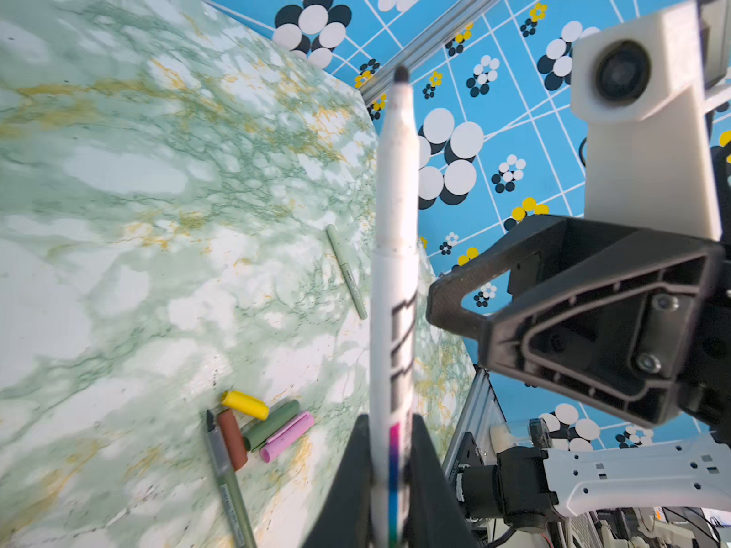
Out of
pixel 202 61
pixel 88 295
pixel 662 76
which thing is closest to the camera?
pixel 662 76

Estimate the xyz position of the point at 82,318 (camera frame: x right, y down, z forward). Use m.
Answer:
(-0.185, 0.026, 0.219)

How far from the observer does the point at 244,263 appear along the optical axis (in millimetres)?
327

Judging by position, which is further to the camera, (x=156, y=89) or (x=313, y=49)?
(x=313, y=49)

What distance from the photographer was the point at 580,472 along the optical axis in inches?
15.45

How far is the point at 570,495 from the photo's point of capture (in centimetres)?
38.6

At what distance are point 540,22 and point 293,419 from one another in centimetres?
80.2

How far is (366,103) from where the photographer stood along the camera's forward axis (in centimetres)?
77.5

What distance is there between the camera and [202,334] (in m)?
0.274

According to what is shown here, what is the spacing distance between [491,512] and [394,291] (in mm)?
535

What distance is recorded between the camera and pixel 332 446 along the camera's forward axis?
0.341 m

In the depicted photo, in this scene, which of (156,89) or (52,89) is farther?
(156,89)

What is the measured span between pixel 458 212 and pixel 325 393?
1.749 ft

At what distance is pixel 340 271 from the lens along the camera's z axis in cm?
45.0

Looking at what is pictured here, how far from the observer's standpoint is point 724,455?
0.311m

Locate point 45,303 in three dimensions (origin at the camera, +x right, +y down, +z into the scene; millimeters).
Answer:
(-197, 16, 209)

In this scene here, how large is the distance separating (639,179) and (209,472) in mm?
318

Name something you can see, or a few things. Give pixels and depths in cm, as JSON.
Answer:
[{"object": "white pen", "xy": [394, 213], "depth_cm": 5.7}, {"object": "yellow cap", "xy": [244, 405], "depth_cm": 27.3}]
